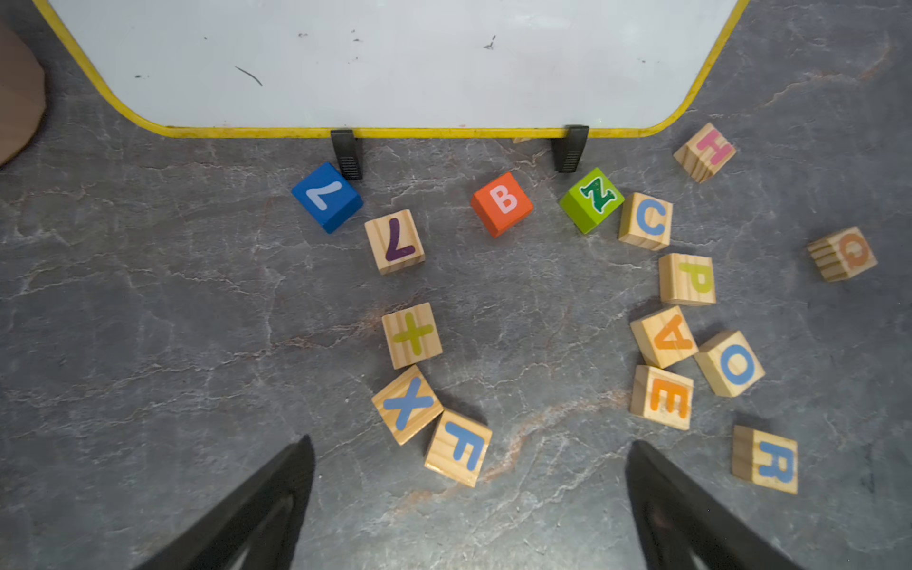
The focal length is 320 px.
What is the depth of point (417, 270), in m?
0.210
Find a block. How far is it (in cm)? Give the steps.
Location: (460, 442)
Opposite edges: (432, 437), (484, 457)
Size in pixels = sqrt((484 - 432)**2 + (457 - 437)**2) = 56 px
True size ~ 3.0 cm
Distance = focal length * true size / size in pixels = 320 * 3.0 / 56 = 17.1 cm
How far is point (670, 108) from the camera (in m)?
0.214
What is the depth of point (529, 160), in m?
0.237
